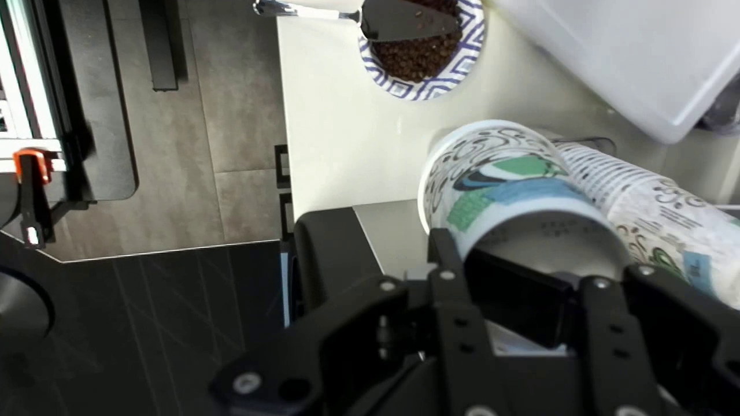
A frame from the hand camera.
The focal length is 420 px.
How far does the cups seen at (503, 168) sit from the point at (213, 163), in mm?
1356 mm
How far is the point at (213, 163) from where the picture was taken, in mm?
1398 mm
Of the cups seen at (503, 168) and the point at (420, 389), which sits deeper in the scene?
The cups seen at (503, 168)
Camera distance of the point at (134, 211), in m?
1.406 m
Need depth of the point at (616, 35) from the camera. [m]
0.466 m
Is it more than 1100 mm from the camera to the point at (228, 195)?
Yes
